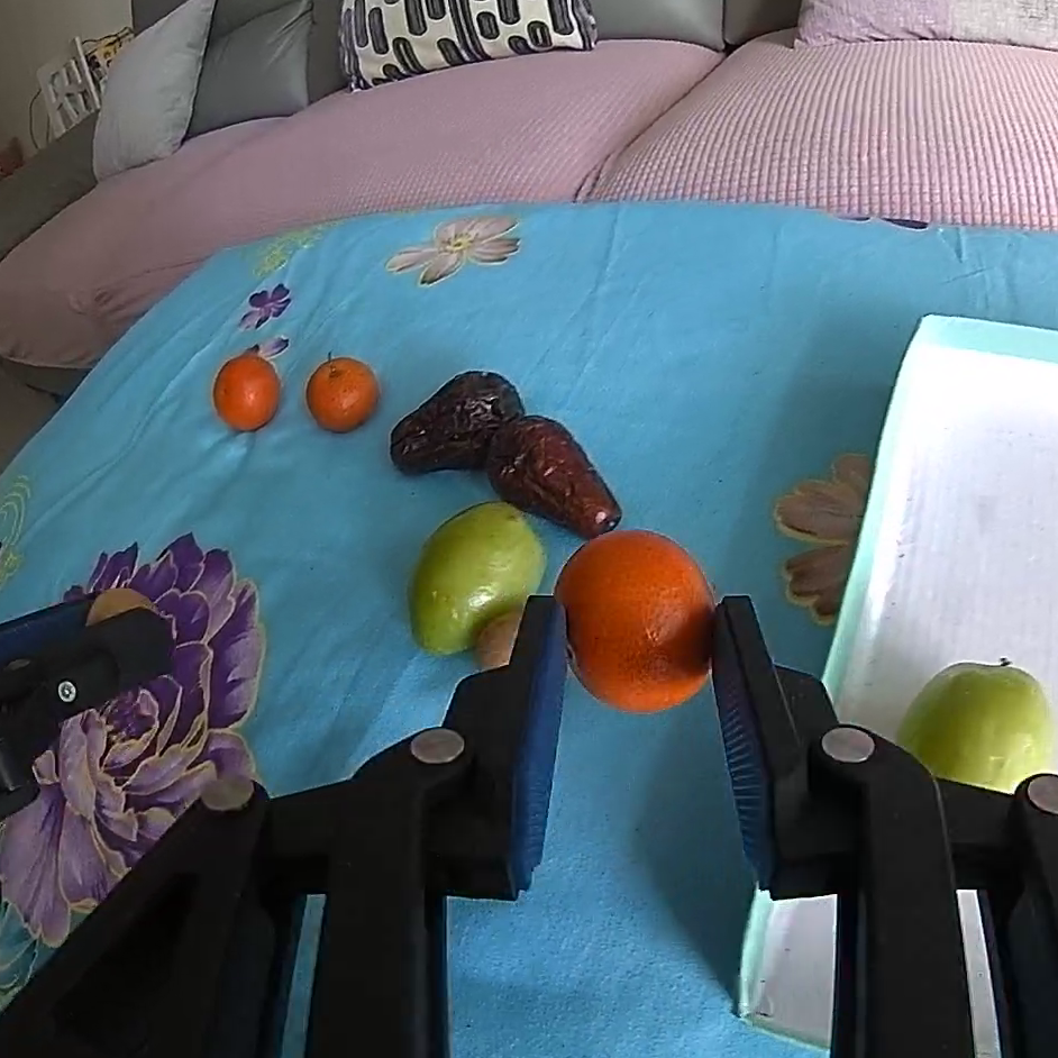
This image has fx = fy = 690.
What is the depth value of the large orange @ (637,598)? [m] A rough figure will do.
Around 0.12 meters

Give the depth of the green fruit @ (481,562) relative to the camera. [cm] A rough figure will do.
Around 20 centimeters

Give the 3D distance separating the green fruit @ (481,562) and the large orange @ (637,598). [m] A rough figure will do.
Around 0.09 meters

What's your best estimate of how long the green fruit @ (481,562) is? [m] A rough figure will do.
Around 0.05 meters

